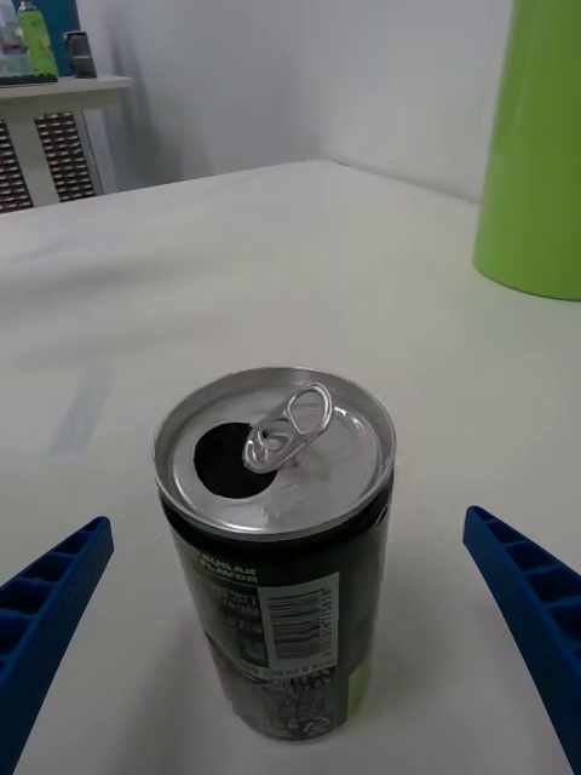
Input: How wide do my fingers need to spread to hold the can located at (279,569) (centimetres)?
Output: 4.5 cm
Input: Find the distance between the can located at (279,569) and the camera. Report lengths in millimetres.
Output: 89 mm
